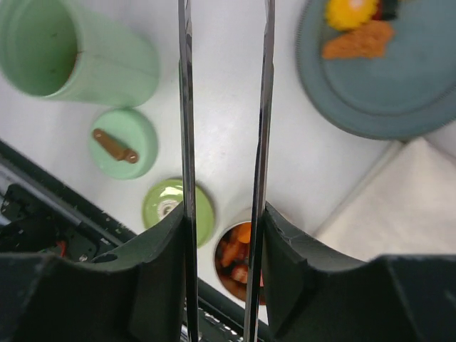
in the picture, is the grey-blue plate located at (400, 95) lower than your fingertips No
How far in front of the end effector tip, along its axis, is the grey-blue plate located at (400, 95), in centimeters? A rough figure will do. Roughly 19 centimeters
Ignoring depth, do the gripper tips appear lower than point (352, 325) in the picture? No
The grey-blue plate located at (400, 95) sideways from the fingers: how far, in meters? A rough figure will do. 0.21 meters right
